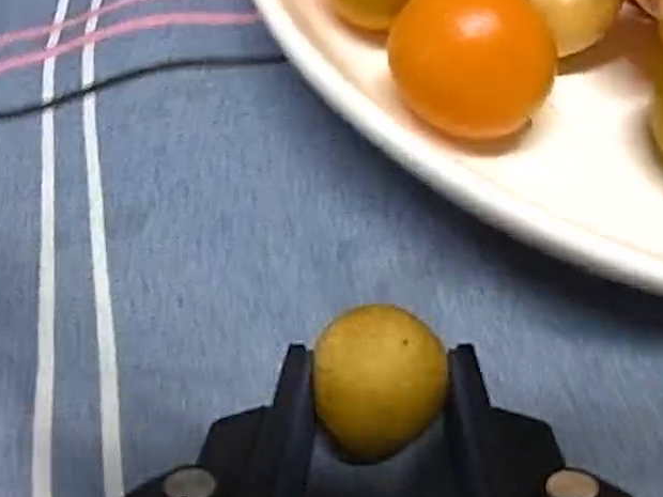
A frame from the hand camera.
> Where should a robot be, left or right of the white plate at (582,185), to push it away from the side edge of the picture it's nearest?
Right
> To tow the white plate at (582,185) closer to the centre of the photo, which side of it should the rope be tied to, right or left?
Left
